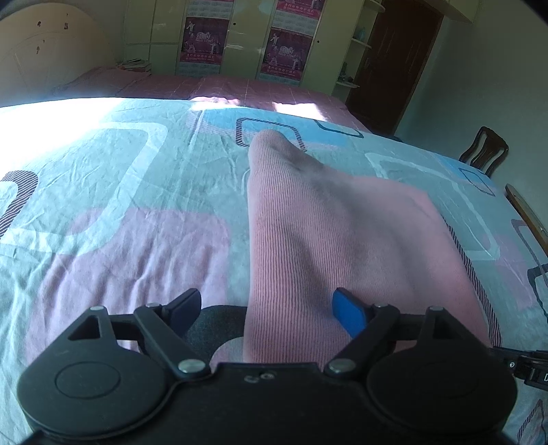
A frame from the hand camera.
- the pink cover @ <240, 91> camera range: 1.29 m
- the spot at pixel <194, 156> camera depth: 0.29 m
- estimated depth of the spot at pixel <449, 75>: 1.95 m
